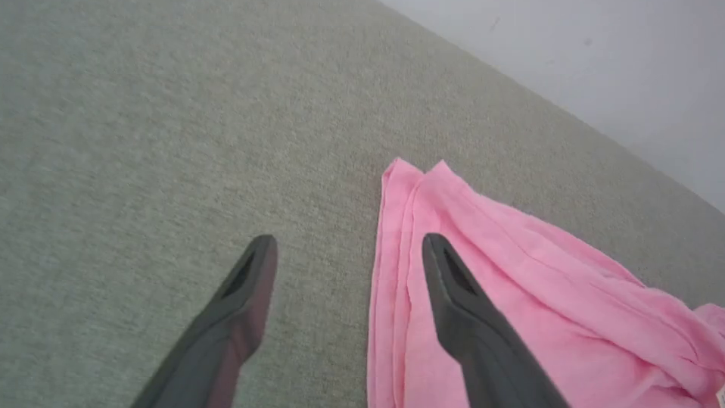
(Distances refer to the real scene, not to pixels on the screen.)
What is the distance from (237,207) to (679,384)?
0.940ft

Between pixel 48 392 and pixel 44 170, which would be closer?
pixel 48 392

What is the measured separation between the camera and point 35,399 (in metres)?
0.132

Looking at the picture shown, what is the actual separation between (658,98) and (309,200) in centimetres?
61.1

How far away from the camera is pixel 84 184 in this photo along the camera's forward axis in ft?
0.532

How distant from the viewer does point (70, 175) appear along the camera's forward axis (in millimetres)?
161

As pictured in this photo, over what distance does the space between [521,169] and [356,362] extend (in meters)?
0.208

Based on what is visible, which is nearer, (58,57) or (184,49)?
(58,57)

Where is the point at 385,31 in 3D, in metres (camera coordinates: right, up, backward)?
(0.020, 0.153, -0.325)

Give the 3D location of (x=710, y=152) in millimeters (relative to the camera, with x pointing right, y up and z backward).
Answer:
(593, 87, -609)

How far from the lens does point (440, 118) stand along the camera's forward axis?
28.8cm

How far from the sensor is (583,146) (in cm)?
39.0

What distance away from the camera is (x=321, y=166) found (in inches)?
8.41

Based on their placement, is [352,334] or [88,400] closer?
[88,400]

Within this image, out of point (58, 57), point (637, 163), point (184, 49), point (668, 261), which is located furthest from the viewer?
point (637, 163)

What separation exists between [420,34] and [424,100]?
0.338ft

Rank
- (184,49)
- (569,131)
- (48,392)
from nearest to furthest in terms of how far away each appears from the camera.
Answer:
(48,392), (184,49), (569,131)

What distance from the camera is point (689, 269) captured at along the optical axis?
1.182 feet

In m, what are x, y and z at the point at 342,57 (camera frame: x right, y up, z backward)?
(-0.016, 0.110, -0.275)

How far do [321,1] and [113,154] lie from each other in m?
0.213

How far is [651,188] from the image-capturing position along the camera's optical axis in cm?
42.1

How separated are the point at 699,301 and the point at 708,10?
366mm

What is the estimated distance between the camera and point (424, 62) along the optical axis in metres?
0.326
